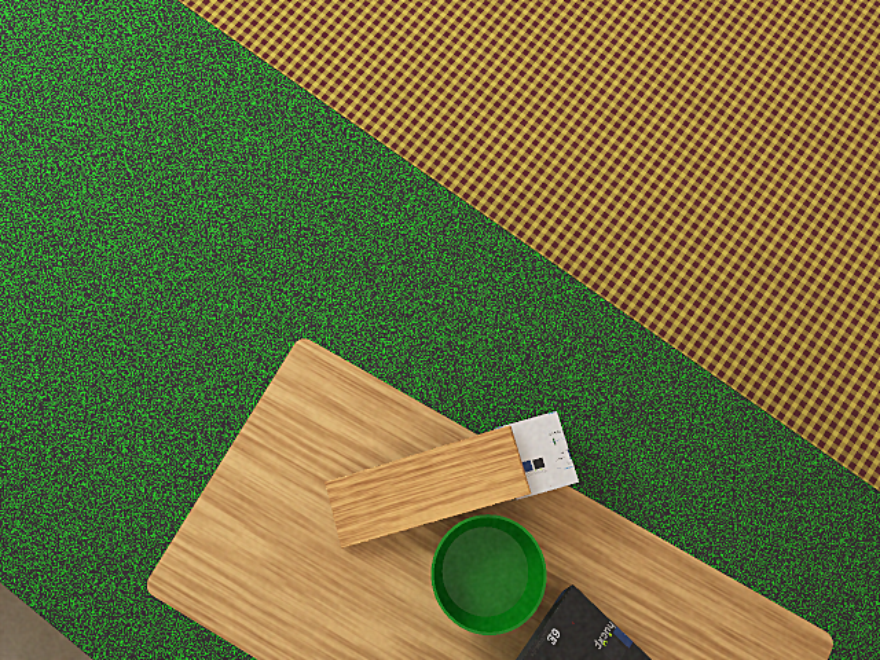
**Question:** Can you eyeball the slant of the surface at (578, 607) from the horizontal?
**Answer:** 31 degrees

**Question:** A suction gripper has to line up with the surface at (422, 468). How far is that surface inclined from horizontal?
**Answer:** 19 degrees

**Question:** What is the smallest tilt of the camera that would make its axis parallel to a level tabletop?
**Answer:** 77 degrees

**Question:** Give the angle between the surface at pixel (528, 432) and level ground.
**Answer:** 0 degrees

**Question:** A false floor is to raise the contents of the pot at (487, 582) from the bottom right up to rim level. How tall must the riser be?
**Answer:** 1.7 inches

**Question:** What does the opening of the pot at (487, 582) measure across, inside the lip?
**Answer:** 4.4 inches

